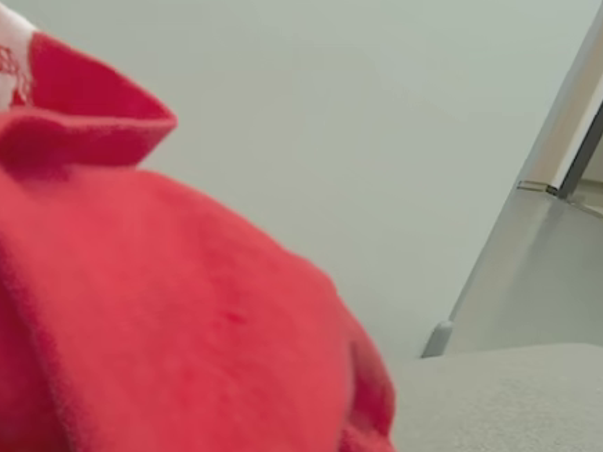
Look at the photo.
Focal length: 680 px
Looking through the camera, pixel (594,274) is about 281.8 centimetres away.
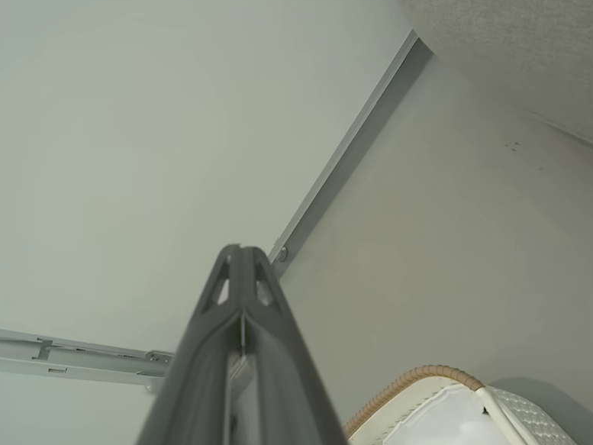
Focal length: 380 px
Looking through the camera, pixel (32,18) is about 47.1 centimetres away.
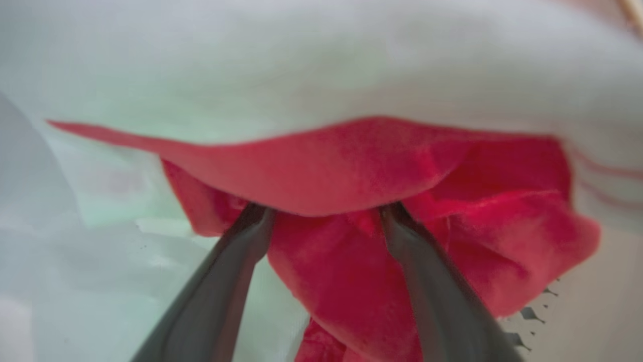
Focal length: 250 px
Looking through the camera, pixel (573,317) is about 9.7 centimetres away.
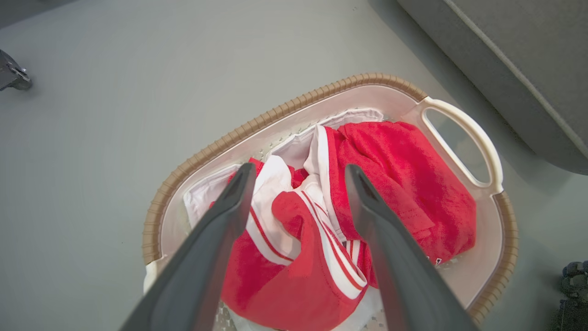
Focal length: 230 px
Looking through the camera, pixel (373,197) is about 8.9 centimetres away.
